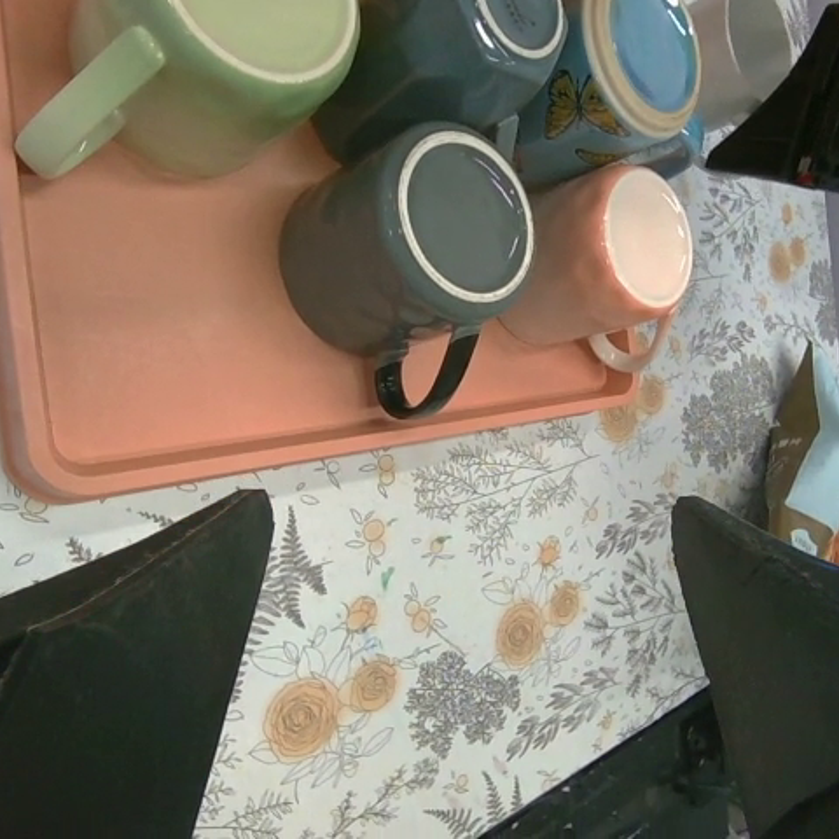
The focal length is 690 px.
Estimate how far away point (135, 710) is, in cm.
9.2
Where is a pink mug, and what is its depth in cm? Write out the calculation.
Position in the image: (612, 266)
Edges: (584, 337), (630, 167)
Size in the image = sqrt((630 - 584)^2 + (337 - 167)^2) = 176 px
Physical size ≈ 9.1 cm
Depth = focal length * physical size / size in the image = 690 * 9.1 / 176 = 35.7 cm
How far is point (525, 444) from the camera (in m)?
0.437
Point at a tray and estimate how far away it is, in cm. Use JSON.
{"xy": [158, 362], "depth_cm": 28.6}
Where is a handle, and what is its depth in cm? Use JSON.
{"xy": [79, 121], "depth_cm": 22.3}
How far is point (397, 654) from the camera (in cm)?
37.4
